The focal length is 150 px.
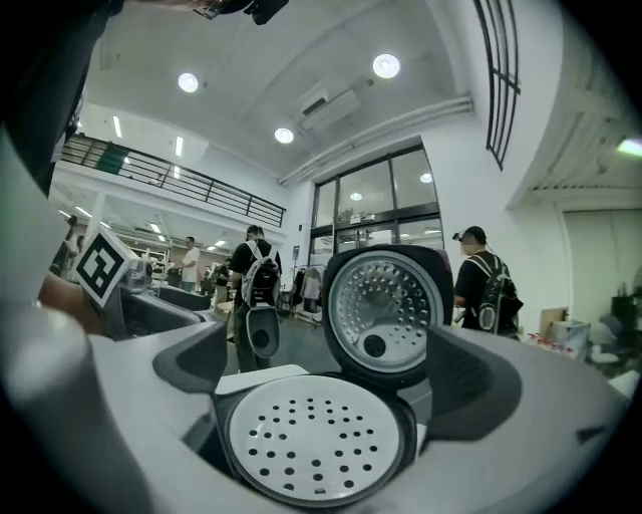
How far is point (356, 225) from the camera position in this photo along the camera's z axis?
144.08 inches

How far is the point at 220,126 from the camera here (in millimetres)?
3191

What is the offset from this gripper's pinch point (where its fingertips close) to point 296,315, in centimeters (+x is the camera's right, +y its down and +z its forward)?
(-71.2, 171.1, 392.7)

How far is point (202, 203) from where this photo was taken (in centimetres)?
309.6

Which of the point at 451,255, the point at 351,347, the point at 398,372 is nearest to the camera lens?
the point at 398,372

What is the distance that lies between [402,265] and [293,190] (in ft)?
18.830

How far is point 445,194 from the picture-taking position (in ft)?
7.376

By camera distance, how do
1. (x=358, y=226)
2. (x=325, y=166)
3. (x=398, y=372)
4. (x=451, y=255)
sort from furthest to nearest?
(x=325, y=166) → (x=358, y=226) → (x=451, y=255) → (x=398, y=372)

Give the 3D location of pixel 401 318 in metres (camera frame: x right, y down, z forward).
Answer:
(0.140, 0.115, 0.235)

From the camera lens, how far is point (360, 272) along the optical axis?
30.5cm

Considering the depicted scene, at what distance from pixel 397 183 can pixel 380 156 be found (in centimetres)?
100.2

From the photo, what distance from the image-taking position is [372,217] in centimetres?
340.9

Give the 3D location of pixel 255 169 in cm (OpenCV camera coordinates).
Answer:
(-228.8, -288.3, 454.8)

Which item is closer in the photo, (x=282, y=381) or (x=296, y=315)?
(x=282, y=381)

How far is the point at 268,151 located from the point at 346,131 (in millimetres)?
2757

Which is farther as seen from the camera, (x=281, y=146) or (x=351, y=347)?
(x=281, y=146)

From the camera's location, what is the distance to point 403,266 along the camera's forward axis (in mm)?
239

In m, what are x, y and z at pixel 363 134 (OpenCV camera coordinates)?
(1.033, -2.956, 3.105)

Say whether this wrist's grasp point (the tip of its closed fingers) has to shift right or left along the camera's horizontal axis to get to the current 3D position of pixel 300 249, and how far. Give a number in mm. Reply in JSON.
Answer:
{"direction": "left", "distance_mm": 630}

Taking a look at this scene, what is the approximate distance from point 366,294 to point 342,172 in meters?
4.777

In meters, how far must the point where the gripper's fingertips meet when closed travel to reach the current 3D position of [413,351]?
0.223

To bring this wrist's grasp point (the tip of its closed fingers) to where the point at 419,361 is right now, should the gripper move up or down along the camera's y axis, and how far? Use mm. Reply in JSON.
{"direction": "down", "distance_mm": 126}

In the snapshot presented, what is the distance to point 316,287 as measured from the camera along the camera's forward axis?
3711 millimetres

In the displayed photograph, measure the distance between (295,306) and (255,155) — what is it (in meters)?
5.041

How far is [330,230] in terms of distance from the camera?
419.5cm

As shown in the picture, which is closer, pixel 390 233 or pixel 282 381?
pixel 282 381

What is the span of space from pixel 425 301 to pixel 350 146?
4.498 metres
